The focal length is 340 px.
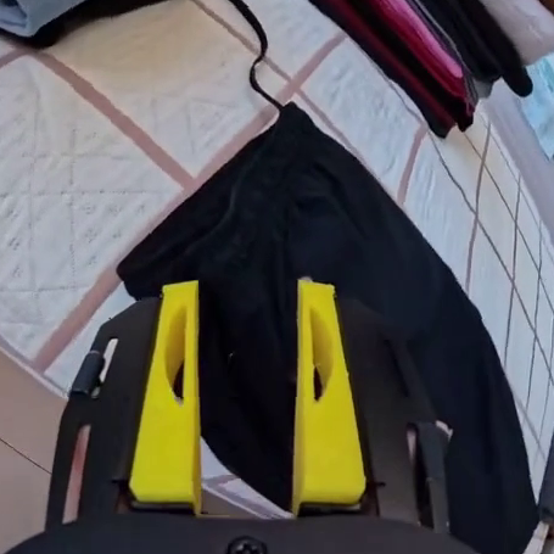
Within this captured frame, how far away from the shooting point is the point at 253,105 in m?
0.341

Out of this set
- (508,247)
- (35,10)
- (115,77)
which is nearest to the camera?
(35,10)

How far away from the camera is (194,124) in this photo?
289 millimetres

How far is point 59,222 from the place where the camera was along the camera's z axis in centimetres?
21.6

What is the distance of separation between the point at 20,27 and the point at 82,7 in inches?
3.62

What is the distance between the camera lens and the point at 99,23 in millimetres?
256

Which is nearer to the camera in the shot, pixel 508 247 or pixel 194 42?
pixel 194 42

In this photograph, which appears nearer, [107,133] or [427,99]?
[107,133]

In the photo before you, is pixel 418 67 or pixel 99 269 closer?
pixel 99 269

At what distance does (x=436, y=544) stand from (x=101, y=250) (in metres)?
0.253

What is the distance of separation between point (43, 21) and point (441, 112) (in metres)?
0.613

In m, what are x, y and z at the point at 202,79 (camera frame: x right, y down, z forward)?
(-0.070, -0.202, 0.310)

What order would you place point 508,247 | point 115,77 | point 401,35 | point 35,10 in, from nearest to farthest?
point 35,10, point 115,77, point 401,35, point 508,247

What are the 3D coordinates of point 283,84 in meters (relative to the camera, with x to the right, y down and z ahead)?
(0.012, -0.233, 0.380)

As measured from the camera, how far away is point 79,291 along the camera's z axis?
22.2 cm

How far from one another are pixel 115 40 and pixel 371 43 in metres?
0.439

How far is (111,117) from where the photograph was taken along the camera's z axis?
24.5 cm

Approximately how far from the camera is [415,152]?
0.519 metres

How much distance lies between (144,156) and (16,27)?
0.525ft

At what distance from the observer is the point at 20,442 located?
2.047 feet

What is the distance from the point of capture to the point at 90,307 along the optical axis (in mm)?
226

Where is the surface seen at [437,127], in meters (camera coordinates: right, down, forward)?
(0.306, -0.279, 0.575)

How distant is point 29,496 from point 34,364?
73.6 cm
